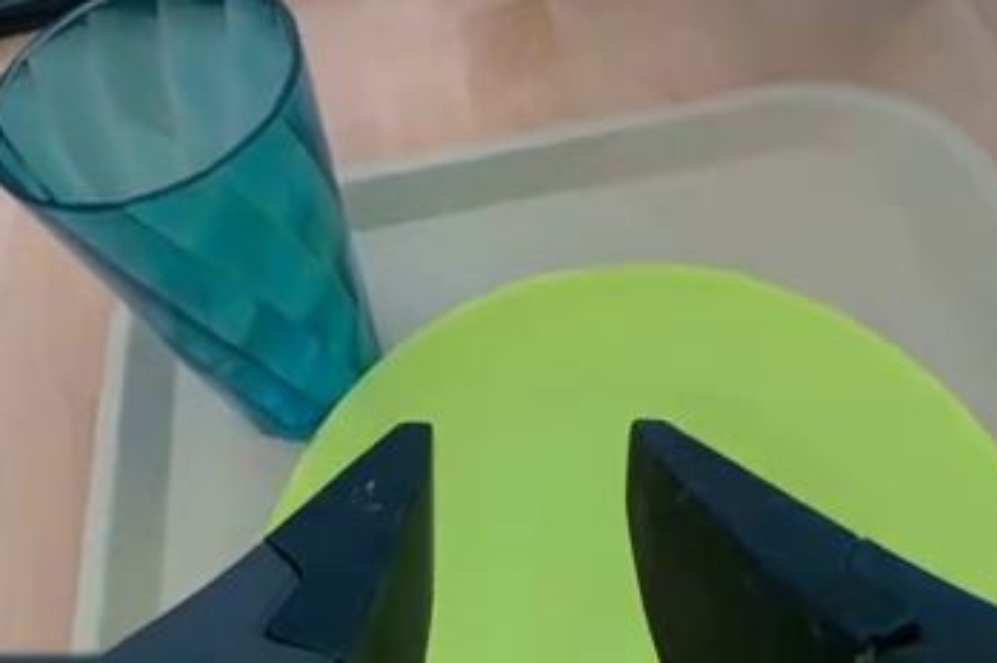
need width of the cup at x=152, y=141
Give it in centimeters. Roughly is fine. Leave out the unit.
8
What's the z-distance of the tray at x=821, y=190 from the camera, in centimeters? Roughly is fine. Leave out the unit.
38
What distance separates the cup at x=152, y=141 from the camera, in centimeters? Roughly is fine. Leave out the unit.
29
